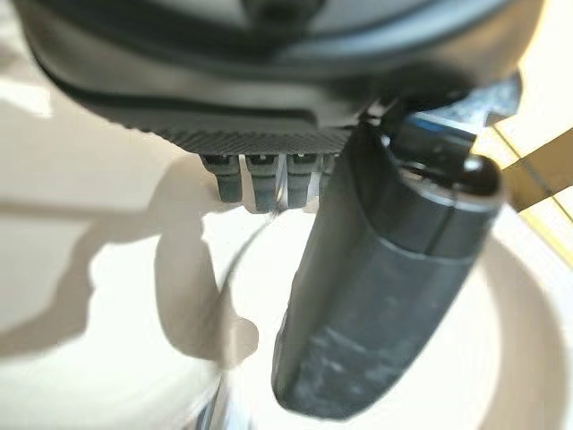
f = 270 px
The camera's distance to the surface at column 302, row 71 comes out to 4.6cm.
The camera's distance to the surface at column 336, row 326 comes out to 6.3cm.
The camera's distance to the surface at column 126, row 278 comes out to 14.1cm.
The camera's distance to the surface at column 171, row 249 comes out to 15.2cm.
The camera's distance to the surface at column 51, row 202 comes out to 13.4cm.
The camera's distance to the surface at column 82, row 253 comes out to 13.5cm.
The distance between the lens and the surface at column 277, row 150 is 8.2cm.
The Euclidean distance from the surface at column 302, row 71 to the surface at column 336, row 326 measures 5.3cm.
